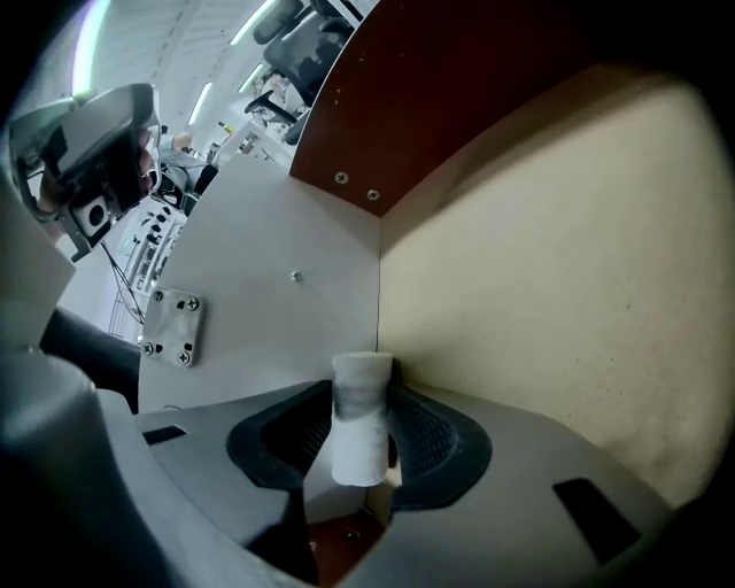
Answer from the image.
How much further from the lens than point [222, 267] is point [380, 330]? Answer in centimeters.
5.4 centimetres

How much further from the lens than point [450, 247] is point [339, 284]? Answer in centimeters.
3.4 centimetres

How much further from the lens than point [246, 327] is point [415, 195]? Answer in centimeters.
4.3 centimetres

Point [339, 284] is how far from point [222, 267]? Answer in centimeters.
8.0 centimetres

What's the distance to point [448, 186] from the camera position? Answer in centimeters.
10.3 centimetres

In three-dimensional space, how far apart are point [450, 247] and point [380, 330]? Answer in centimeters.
8.2 centimetres

